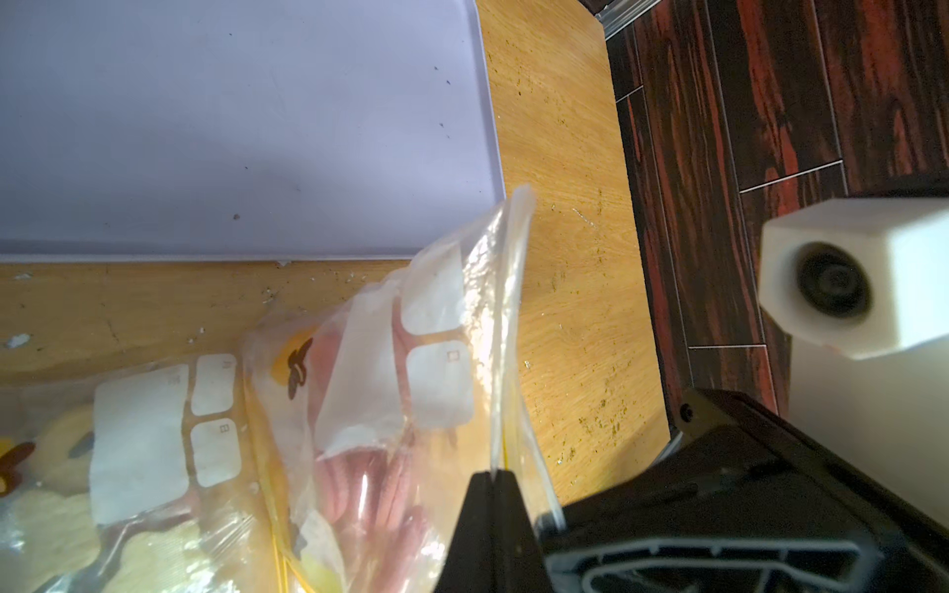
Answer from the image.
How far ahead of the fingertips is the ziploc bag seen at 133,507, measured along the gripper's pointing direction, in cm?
2.5 cm
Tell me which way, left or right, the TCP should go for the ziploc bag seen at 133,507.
left
